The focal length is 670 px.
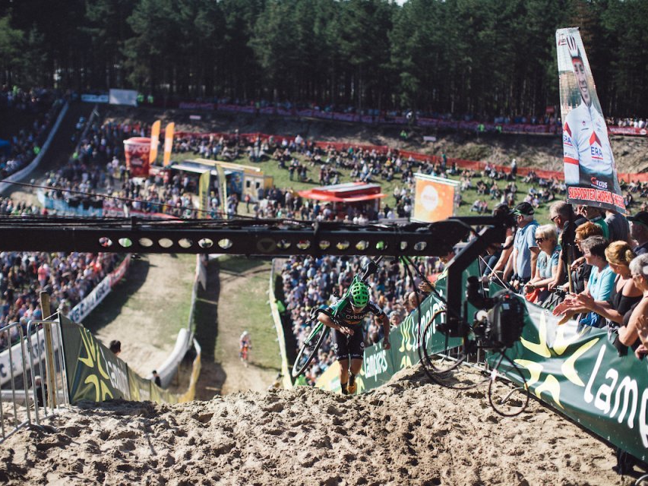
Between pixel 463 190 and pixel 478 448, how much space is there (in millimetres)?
35642

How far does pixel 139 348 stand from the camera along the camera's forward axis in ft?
76.2

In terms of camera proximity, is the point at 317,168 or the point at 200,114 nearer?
the point at 317,168

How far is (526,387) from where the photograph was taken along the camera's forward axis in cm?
772

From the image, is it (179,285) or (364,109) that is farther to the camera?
(364,109)

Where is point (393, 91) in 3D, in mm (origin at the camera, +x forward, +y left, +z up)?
(67140, -6874, 15085)

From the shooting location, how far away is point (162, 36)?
70.5 metres

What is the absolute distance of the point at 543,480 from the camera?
6670 millimetres

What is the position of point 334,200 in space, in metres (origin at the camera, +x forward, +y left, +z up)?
(36.77, -0.58, 2.34)

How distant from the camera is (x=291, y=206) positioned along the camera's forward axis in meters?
38.9

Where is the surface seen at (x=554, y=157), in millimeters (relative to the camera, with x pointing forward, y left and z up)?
(50109, -17072, 6320)

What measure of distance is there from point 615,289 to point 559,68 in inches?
176

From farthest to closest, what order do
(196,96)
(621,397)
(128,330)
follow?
(196,96), (128,330), (621,397)

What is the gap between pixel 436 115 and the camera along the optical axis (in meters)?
59.0

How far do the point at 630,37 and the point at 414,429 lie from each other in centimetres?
5358

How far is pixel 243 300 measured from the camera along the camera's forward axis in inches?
1169

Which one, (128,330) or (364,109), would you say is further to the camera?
(364,109)

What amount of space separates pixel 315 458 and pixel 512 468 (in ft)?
6.87

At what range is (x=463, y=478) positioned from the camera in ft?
22.9

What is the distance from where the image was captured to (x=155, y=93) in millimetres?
78457

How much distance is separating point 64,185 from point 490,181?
2773cm

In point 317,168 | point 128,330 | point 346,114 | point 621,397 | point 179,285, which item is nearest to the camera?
point 621,397

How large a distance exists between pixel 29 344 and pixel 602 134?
7.99m
